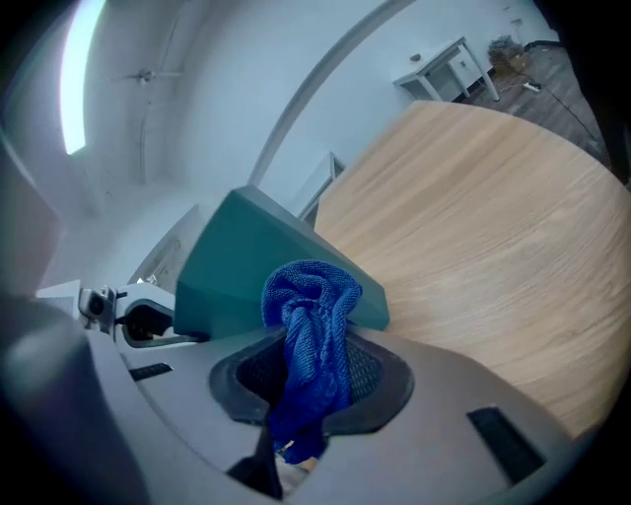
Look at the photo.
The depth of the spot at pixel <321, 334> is 0.081 m.
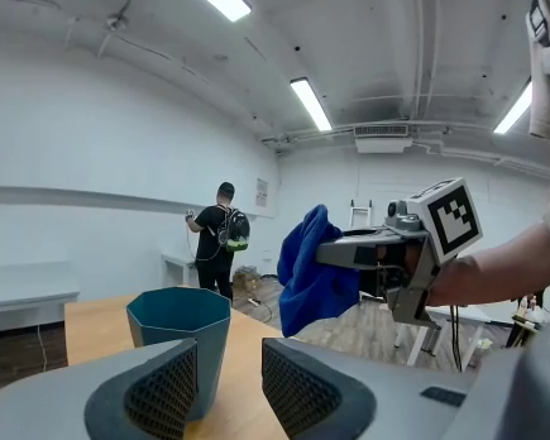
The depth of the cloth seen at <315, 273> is 0.230 m.
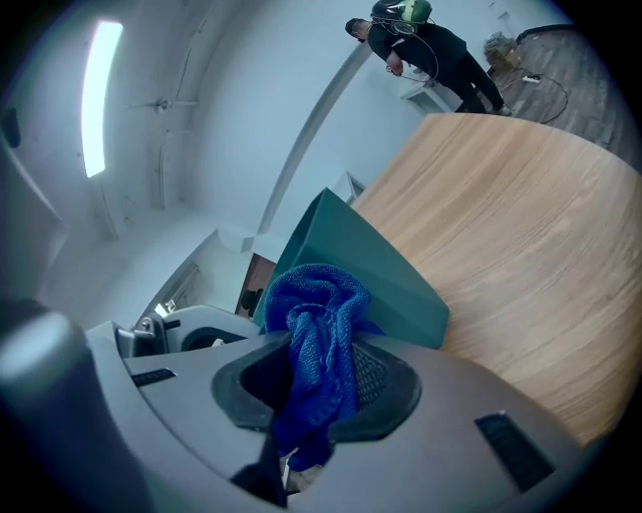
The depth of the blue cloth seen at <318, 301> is 0.099 m.
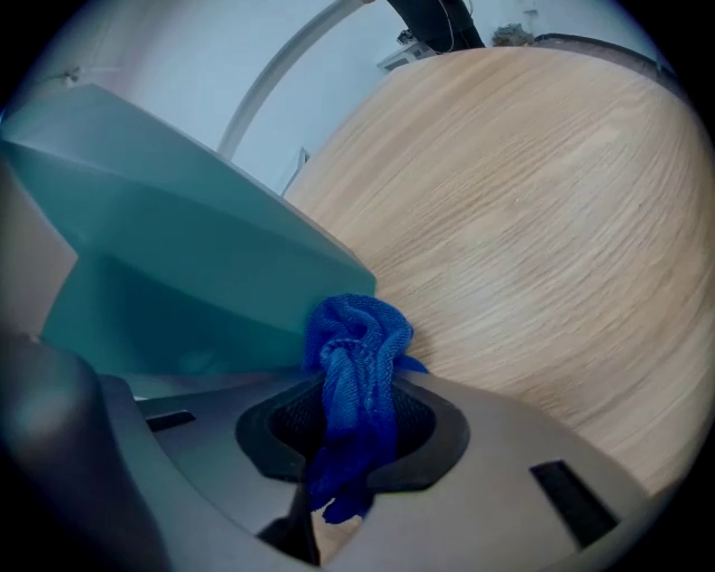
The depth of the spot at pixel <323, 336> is 0.100 m.
